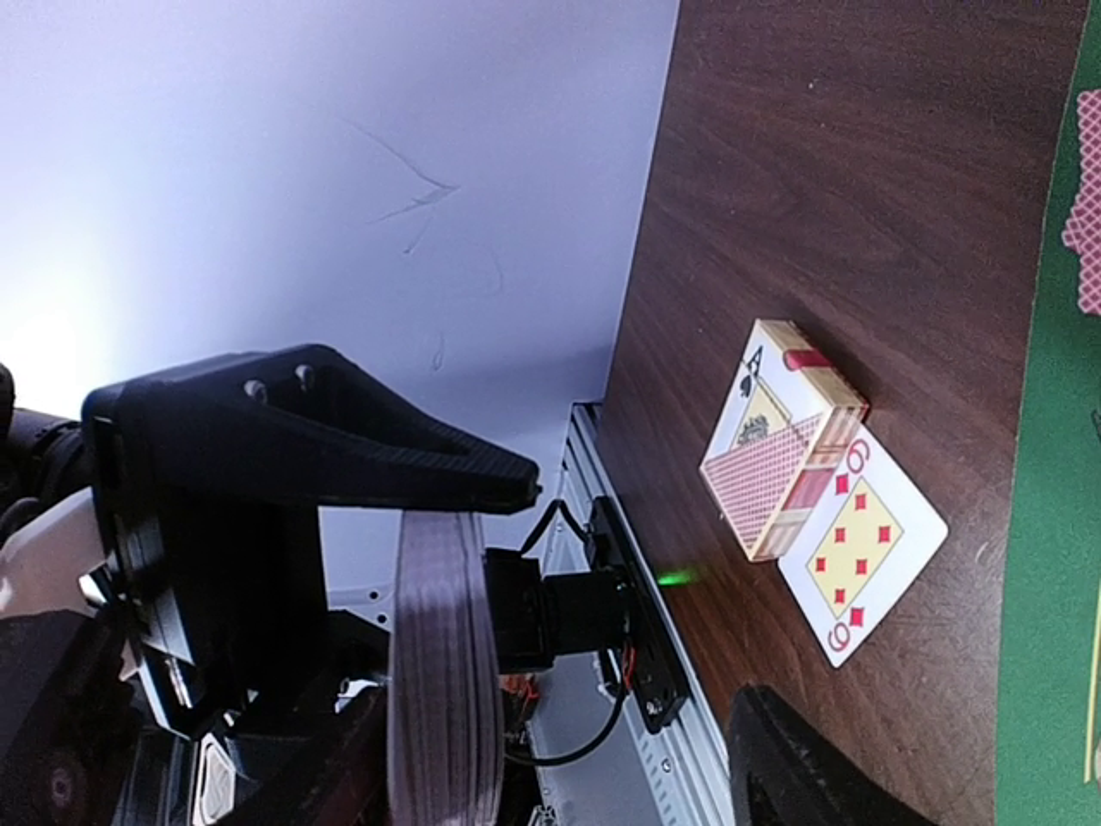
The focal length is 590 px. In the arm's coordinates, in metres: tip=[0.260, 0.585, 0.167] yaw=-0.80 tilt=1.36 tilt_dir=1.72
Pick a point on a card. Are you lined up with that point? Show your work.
Card: pixel (873, 532)
Where the gripper would land if lowered vertically: (568, 721)
Gap right in the image: about -0.075 m (measured in the arm's xy plane; from this camera angle, the point appears right of the landing spot)
Gap up in the image: about 0.026 m
Image right, in the arm's axes = (cos(yaw), sin(yaw)) = (cos(-0.80), sin(-0.80)) = (0.697, -0.717)
Image up, in the arm's axes = (-sin(yaw), cos(yaw)) = (0.717, 0.697)
Move = gap right * image right + gap up * image up = -0.075 * (0.697, -0.717) + 0.026 * (0.717, 0.697) = (-0.034, 0.072) m
Target = tip + move = (0.260, 0.585) + (-0.034, 0.072) = (0.226, 0.657) m
Length of the move = sqrt((-0.034)^2 + 0.072^2) = 0.080 m
Lined up (within 0.02 m)? 0.080 >= 0.02, so no
